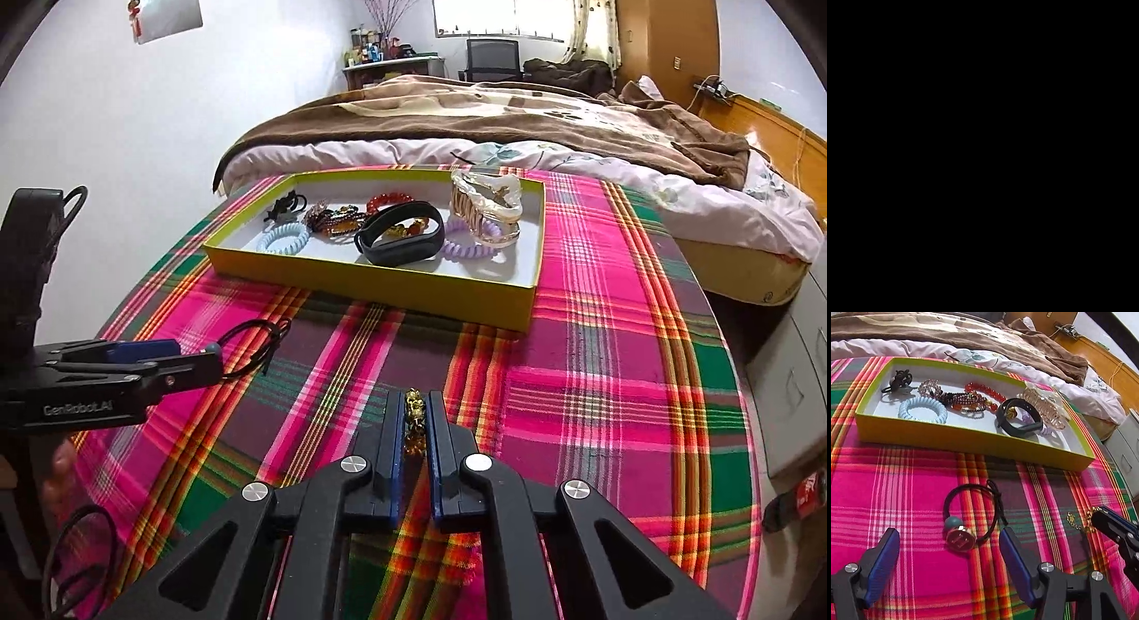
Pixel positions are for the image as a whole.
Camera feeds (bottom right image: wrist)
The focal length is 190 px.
The distance from the camera to the yellow tray at column 967, row 446 is 17.3 cm.
The surface at column 914, row 467 has a depth from the camera of 15.1 cm.
The distance separating the brown blanket at column 922, row 329 and the surface at column 939, row 563 is roughly 88.9 cm.
In the real scene, the yellow tray at column 967, row 446 and the surface at column 1049, row 580 are separated by 13.4 cm, point to point.
The camera sees the brown blanket at column 922, row 329 at a depth of 62.6 cm.
Of the surface at column 929, row 442 and the surface at column 1026, row 412, the one nearer the lens is the surface at column 929, row 442.
The camera sees the surface at column 978, row 441 at a depth of 16.9 cm.
